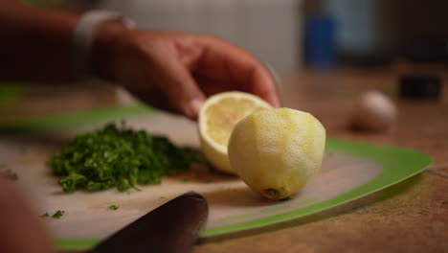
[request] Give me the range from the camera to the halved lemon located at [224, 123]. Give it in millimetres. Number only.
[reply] 527
